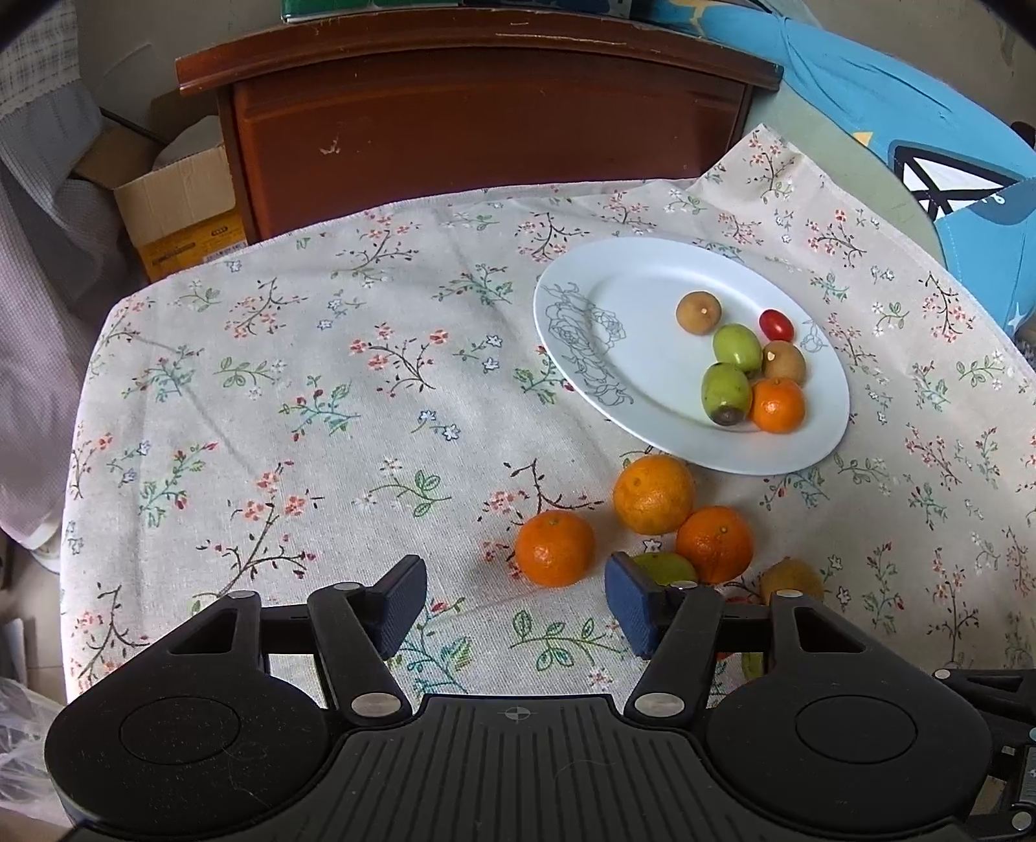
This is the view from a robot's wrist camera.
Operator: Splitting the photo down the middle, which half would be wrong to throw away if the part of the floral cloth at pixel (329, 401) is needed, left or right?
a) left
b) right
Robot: a
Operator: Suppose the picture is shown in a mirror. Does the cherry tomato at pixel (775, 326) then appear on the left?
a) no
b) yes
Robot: b
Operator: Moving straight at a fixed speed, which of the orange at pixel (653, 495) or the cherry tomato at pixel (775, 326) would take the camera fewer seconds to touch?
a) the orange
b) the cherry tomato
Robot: a
